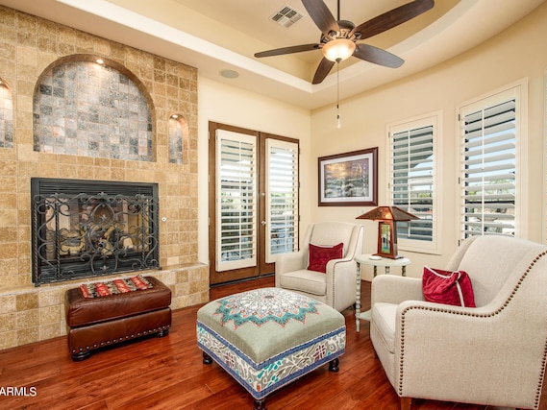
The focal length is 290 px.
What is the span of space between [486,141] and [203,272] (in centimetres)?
349

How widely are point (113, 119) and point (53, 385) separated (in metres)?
2.62

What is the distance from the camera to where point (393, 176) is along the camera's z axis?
160 inches

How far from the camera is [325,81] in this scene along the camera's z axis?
167 inches

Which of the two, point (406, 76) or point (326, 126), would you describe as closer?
point (406, 76)

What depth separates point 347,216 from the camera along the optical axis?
186 inches

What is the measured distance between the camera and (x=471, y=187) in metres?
3.14

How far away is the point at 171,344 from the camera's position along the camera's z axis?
2503 millimetres

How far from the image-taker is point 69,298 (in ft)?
7.83

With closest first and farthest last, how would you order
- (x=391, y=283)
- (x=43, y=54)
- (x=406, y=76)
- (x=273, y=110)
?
(x=391, y=283) → (x=43, y=54) → (x=406, y=76) → (x=273, y=110)

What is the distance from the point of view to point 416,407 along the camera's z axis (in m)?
1.71

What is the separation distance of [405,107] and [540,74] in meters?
1.53

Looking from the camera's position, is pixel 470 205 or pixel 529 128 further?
pixel 470 205

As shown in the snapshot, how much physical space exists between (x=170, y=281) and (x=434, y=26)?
13.0 feet

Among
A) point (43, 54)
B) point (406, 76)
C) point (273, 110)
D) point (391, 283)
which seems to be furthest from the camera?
point (273, 110)

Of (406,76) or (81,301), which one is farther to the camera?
(406,76)

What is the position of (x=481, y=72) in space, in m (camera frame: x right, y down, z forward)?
(2.27, -1.45, 3.10)

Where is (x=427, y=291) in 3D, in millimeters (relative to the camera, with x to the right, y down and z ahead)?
(1074, 604, 1989)

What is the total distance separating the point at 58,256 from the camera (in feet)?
9.10

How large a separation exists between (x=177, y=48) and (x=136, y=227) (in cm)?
210

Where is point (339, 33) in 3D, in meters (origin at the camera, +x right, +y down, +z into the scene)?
(0.51, -1.31, 2.18)

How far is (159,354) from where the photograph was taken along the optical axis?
7.62ft

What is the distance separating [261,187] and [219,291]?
1716mm
